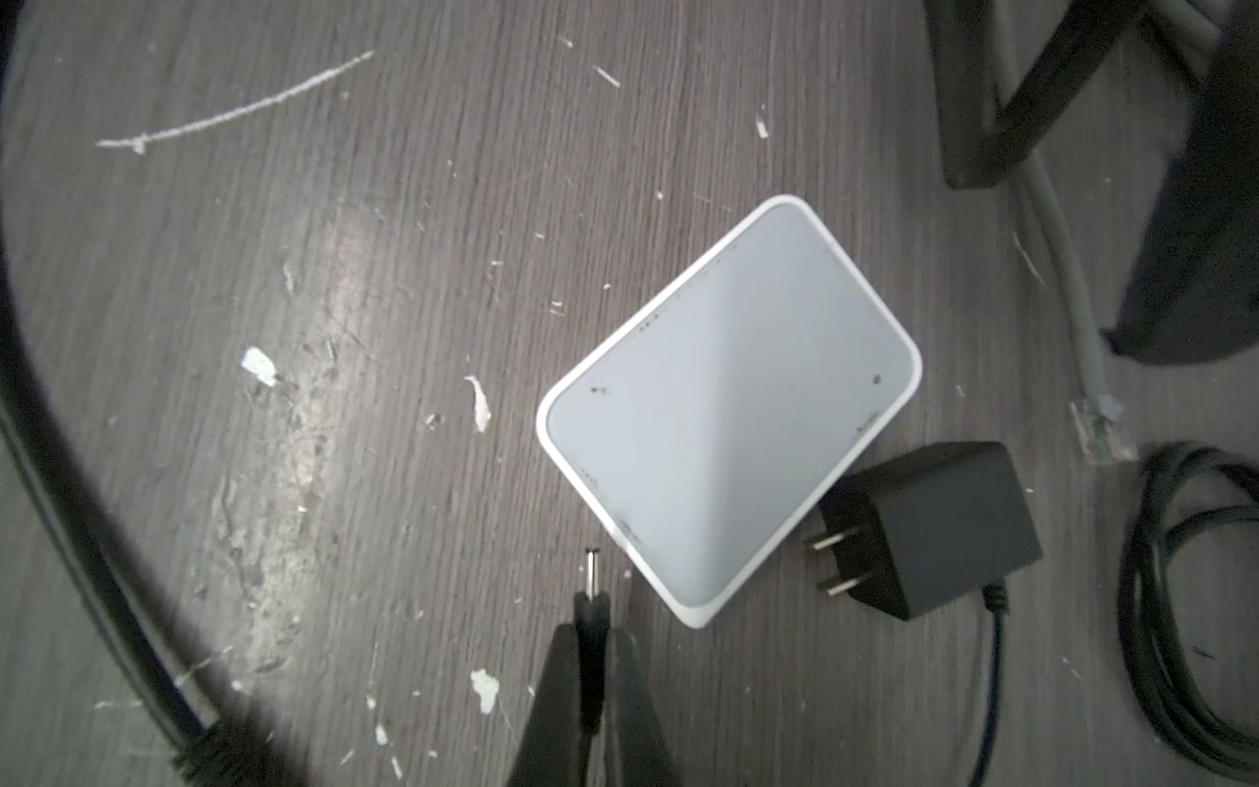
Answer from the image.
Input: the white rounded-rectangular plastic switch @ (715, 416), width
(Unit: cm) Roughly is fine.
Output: 7 cm
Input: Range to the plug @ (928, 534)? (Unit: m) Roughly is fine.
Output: 0.12 m
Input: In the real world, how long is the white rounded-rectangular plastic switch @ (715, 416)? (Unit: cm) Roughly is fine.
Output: 11 cm
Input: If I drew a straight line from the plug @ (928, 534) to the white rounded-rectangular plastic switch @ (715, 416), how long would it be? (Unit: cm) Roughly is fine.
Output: 7 cm
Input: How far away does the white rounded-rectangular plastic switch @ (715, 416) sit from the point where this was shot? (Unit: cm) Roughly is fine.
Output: 13 cm
